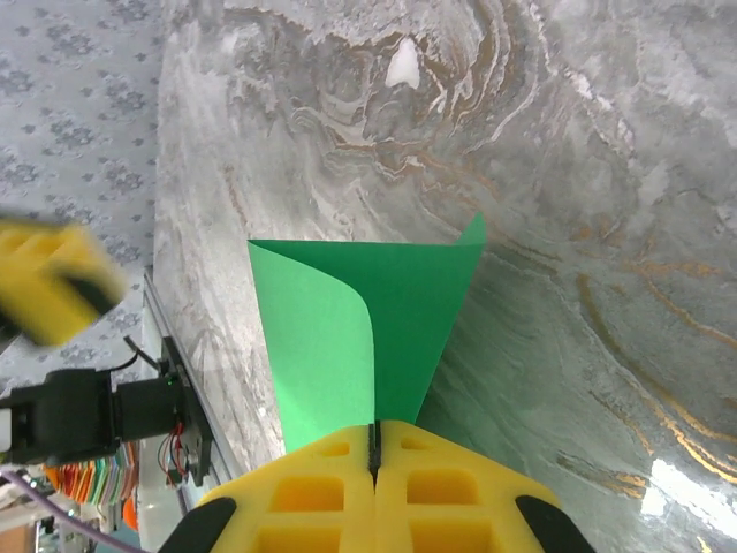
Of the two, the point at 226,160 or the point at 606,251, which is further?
the point at 226,160

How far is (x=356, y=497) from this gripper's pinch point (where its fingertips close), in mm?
30

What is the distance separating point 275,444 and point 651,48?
10.87 inches

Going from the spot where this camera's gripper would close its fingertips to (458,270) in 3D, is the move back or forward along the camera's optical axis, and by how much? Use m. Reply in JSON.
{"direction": "forward", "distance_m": 0.033}

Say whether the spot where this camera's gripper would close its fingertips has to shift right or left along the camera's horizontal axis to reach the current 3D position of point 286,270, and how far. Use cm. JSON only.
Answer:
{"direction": "left", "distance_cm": 2.5}

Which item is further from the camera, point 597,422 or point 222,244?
point 222,244

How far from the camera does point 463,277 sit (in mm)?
127

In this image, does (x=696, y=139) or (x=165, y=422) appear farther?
(x=165, y=422)

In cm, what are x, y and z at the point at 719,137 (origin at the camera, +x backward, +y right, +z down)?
(-8.9, 7.0, -2.8)

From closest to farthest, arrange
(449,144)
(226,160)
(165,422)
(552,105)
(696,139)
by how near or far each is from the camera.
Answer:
(696,139)
(552,105)
(449,144)
(226,160)
(165,422)

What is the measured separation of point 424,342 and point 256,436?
0.241 meters

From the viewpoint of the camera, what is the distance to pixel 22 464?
15.32 inches

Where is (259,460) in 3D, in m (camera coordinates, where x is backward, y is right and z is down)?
(-0.317, -0.078, 0.130)

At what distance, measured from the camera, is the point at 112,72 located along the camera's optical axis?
1.971 feet

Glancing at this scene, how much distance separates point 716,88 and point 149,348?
754mm

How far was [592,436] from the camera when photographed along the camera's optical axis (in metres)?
0.113

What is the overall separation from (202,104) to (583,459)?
0.413m

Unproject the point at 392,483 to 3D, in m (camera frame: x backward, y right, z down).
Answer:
(-0.066, 0.003, 0.031)

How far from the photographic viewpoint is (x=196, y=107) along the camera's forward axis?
427 millimetres

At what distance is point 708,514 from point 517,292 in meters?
0.065

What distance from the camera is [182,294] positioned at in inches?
19.88

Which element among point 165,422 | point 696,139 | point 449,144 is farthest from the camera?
point 165,422

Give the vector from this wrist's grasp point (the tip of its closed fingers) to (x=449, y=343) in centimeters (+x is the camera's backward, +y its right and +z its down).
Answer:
(-6.2, 2.6, -1.2)

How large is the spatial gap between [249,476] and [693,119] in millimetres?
110

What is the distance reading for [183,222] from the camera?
0.486 metres

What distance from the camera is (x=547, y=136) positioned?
0.397 feet

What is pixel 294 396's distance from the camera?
150 millimetres
